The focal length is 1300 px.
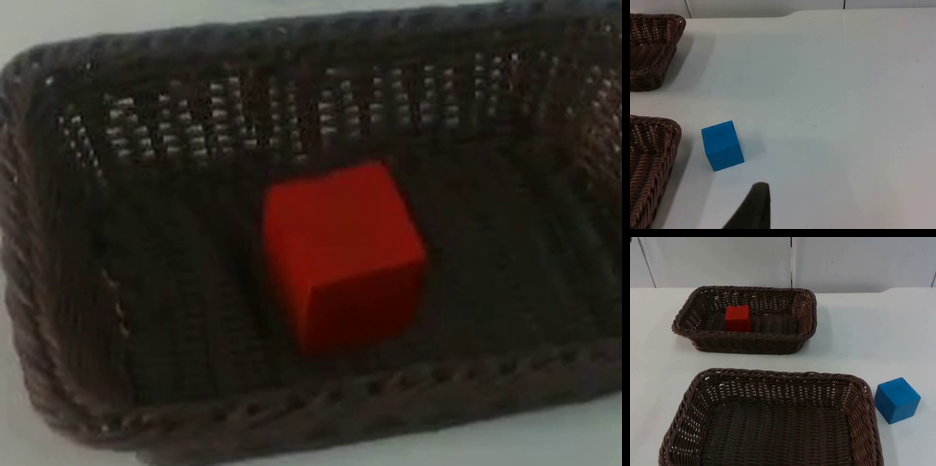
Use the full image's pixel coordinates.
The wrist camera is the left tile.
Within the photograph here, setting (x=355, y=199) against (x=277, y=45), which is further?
(x=277, y=45)

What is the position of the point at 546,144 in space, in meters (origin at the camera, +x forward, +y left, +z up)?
(0.602, -0.109, 0.041)

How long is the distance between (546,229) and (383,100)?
0.09 metres

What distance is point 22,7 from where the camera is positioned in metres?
0.66

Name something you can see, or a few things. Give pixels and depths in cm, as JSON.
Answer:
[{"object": "red cube", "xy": [342, 252], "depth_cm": 48.5}]

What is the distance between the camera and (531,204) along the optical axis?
0.58 metres

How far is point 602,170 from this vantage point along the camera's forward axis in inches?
23.13

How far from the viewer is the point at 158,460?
48.8 cm

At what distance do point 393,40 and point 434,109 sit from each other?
0.04 m

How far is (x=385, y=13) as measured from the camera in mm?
567

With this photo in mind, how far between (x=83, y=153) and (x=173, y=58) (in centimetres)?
5.5

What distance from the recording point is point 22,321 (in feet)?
1.49

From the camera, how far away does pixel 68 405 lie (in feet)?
1.42

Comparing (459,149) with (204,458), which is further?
(459,149)

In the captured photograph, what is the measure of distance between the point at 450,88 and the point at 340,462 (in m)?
0.18

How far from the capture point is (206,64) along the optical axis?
550mm

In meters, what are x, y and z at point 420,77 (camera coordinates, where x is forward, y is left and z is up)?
(0.576, -0.048, 0.068)

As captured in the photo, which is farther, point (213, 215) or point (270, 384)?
point (213, 215)
